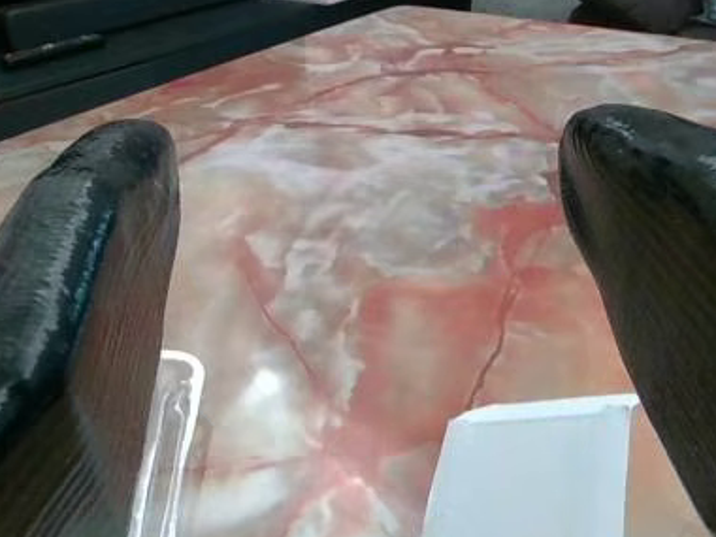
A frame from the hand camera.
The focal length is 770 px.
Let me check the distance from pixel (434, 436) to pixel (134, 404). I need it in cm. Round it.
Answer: approx. 22cm
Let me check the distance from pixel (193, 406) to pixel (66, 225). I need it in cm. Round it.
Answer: approx. 24cm
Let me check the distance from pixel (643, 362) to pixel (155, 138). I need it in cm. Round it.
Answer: approx. 6cm
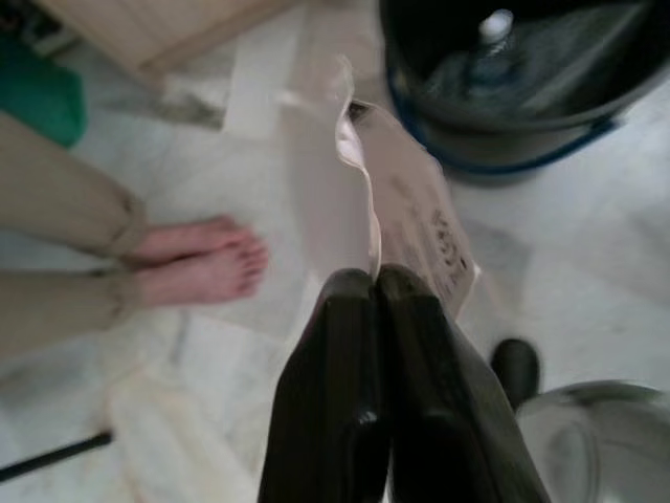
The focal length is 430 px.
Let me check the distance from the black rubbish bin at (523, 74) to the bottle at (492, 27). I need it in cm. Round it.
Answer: approx. 8cm
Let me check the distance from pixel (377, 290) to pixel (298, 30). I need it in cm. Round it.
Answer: approx. 87cm
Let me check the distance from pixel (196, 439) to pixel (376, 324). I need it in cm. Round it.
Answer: approx. 81cm
